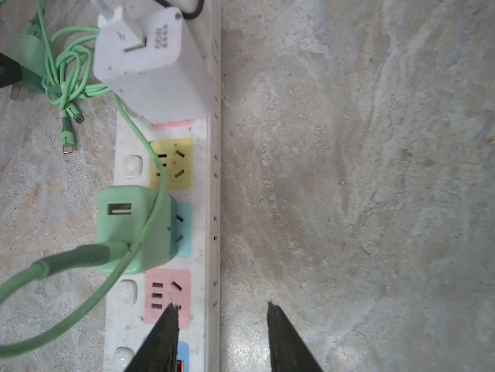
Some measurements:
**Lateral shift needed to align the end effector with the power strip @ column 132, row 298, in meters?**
About 0.060 meters to the left, I think.

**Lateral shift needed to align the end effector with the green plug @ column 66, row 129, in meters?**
About 0.155 meters to the left, I think.

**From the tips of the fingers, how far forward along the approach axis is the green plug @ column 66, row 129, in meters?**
That'd be 0.163 meters.

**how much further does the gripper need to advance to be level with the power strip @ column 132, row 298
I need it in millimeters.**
Around 42 millimeters forward.

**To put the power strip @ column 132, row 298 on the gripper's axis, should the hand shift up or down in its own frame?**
Go down.

